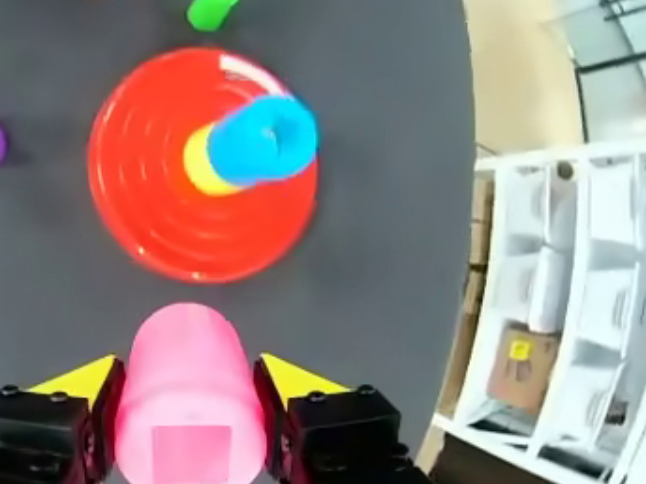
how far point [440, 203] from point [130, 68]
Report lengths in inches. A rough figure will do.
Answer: 13
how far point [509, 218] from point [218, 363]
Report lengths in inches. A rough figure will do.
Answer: 65
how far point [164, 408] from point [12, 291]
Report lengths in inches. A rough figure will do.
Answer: 9
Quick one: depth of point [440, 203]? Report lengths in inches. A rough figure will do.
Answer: 17
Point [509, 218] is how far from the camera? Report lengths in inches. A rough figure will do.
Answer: 60
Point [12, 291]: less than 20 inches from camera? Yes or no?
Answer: Yes
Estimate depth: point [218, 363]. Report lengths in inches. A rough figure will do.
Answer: 4
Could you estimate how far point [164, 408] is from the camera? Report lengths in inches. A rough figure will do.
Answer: 3
